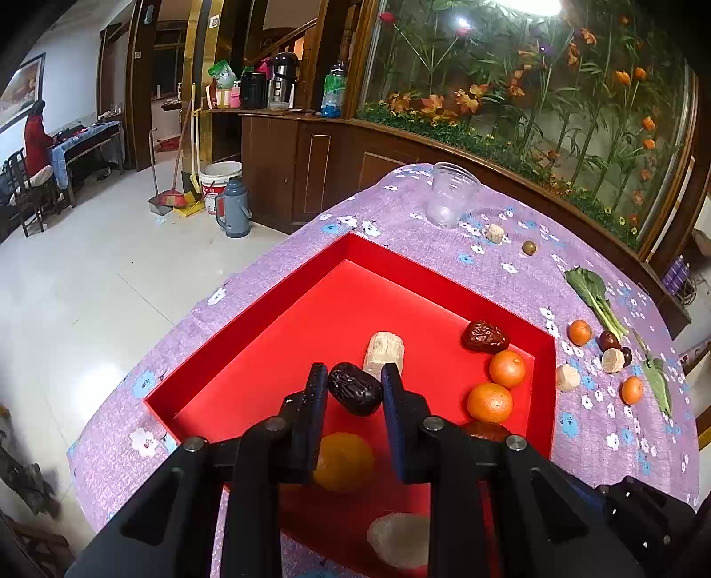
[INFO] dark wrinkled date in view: Yes.
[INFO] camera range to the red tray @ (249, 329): 188 millimeters.
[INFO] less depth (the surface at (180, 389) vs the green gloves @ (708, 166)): Not in this picture.
